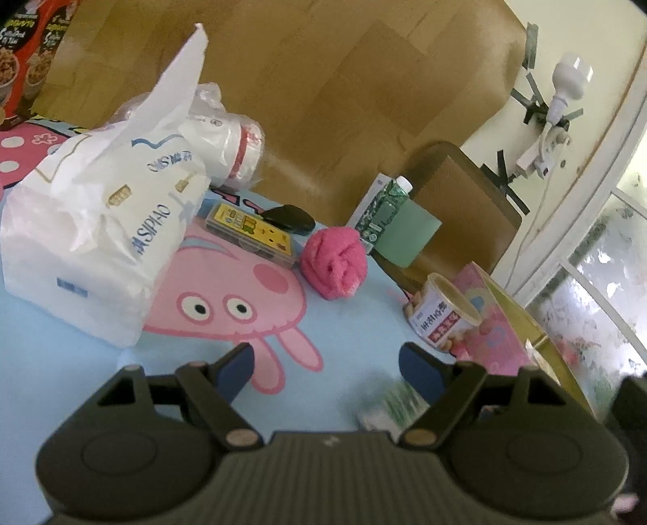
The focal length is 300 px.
Please report the distance between the lens and the yellow card box.
[A] 0.250 meters
[B] 0.172 meters
[C] 0.364 meters
[D] 0.528 meters
A
Give me the width of the pink towel, please.
[A] 0.059 meters
[B] 0.034 meters
A
Give the 3D distance separating the pink towel at x=333, y=257 and the yellow card box at x=227, y=221.
[A] 0.735 meters
[B] 0.099 meters
[C] 0.376 meters
[D] 0.193 meters
B
Let me know the depth of the pink towel.
[A] 0.386 meters
[B] 0.100 meters
[C] 0.246 meters
[D] 0.156 meters
C
